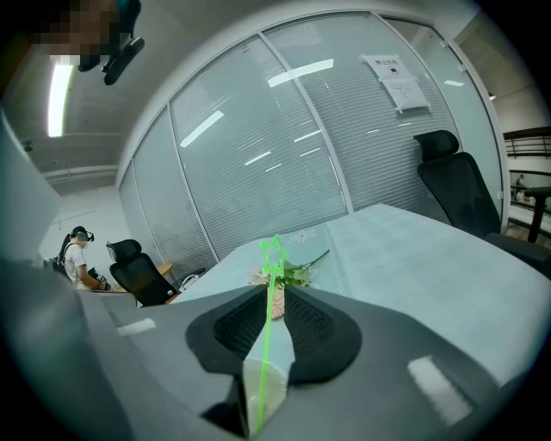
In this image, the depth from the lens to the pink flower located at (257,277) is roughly 0.27 m.
